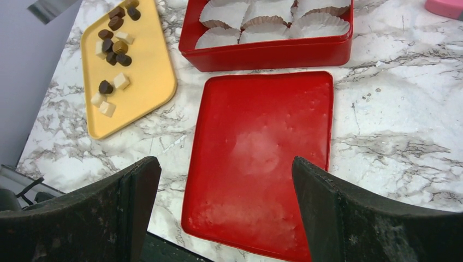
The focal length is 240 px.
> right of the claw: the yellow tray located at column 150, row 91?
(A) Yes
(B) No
(B)
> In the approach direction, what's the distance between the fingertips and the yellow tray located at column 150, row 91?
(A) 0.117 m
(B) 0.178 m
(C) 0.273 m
(C)
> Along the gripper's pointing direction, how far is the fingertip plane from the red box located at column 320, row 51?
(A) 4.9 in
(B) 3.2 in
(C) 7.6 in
(C)
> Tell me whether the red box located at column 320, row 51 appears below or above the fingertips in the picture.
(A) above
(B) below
(A)
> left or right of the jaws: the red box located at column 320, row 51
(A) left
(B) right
(B)
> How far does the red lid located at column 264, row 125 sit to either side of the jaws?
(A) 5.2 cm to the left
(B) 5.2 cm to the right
(B)
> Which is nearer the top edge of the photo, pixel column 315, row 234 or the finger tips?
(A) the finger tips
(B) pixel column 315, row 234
(A)
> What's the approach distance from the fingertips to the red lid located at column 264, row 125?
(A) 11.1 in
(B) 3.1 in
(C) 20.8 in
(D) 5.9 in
(D)
